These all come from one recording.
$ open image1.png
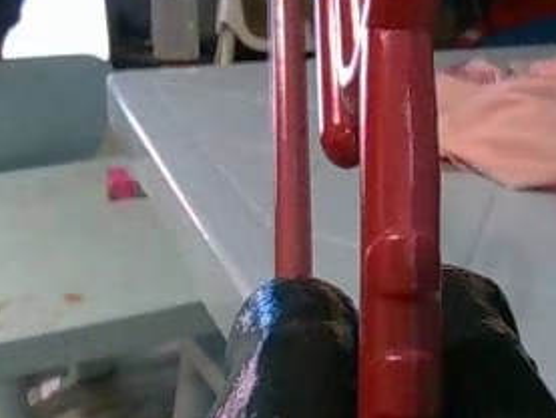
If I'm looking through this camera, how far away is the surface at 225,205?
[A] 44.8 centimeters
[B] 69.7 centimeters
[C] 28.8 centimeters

A

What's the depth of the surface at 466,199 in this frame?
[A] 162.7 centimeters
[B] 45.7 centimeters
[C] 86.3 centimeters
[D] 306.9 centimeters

B

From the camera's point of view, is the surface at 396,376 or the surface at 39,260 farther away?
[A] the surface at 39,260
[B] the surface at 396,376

A

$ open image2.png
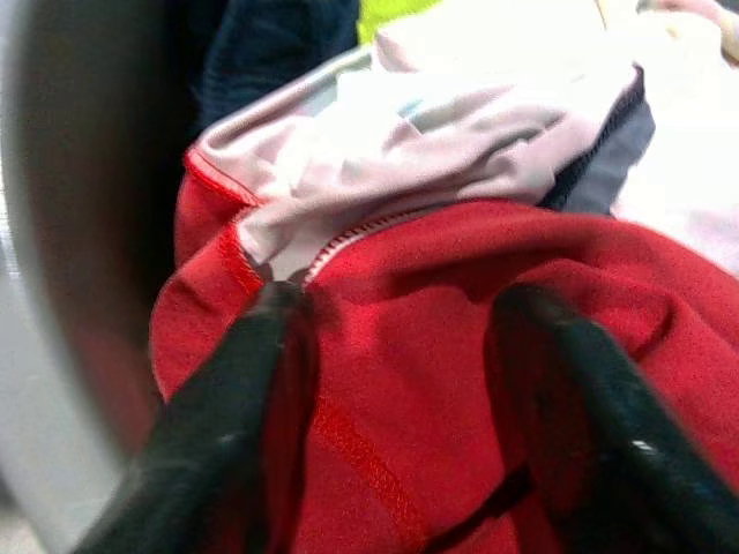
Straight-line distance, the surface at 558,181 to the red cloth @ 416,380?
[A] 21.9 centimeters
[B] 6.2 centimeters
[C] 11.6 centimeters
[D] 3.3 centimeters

B

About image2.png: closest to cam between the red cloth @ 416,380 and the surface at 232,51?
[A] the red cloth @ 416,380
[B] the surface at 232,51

A

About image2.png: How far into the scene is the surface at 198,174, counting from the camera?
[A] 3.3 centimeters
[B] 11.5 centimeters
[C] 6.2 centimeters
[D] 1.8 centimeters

B

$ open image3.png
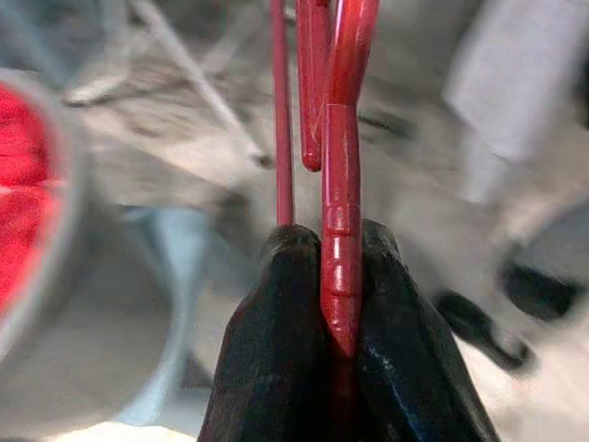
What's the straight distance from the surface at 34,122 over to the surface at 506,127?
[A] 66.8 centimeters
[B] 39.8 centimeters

A

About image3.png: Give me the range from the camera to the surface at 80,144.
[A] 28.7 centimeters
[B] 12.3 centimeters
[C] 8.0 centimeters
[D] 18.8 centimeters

A

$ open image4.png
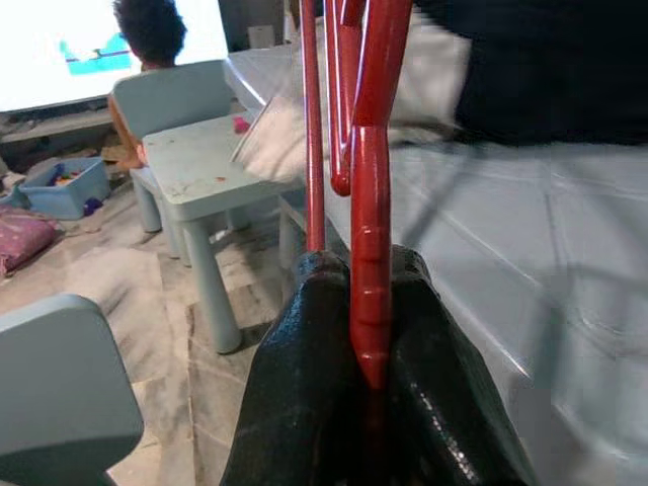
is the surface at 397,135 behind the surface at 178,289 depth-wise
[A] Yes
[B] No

B

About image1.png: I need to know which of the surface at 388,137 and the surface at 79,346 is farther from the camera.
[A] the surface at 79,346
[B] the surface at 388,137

A

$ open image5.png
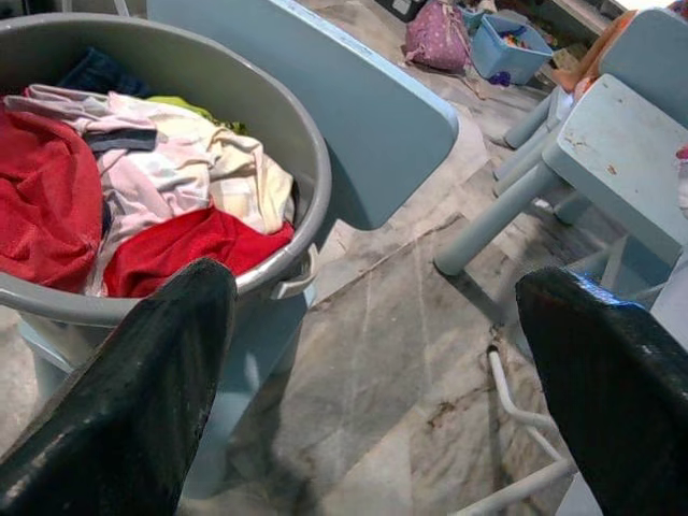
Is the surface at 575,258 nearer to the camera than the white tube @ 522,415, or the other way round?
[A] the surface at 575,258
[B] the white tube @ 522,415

B

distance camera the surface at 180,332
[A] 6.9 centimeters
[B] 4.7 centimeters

A

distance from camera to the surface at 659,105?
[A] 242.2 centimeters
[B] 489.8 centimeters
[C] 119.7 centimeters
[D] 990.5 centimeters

C

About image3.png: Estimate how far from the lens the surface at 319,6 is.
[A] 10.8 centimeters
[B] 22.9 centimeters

A

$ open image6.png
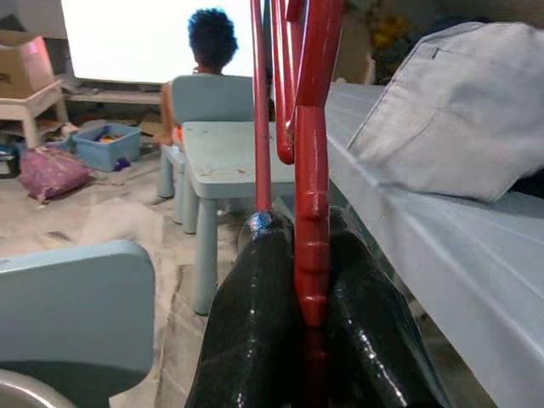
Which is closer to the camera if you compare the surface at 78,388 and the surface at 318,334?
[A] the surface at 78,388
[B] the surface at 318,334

B

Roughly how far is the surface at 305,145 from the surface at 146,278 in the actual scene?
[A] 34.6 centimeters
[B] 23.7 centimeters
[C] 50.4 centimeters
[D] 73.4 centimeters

A

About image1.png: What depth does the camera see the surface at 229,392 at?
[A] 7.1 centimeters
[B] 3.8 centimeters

A

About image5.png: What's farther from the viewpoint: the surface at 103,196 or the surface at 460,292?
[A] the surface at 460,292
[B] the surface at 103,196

A

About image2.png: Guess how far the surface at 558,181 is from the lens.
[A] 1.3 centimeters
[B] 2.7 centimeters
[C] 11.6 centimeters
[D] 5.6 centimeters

C

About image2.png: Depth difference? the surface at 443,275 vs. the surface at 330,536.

2.1 centimeters

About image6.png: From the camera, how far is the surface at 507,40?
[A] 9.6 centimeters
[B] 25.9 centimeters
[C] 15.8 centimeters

B

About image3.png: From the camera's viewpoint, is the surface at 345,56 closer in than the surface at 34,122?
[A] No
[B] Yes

B

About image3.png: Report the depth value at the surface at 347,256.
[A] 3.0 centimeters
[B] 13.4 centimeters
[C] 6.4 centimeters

C

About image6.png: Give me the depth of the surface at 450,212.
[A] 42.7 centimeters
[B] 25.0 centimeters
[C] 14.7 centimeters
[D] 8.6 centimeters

B

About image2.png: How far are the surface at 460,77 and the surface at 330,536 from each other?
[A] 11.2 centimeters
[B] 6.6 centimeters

A

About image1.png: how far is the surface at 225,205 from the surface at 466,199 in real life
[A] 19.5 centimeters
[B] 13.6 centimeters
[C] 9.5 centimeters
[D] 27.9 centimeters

B

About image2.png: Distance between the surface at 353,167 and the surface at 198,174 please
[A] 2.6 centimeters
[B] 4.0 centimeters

B

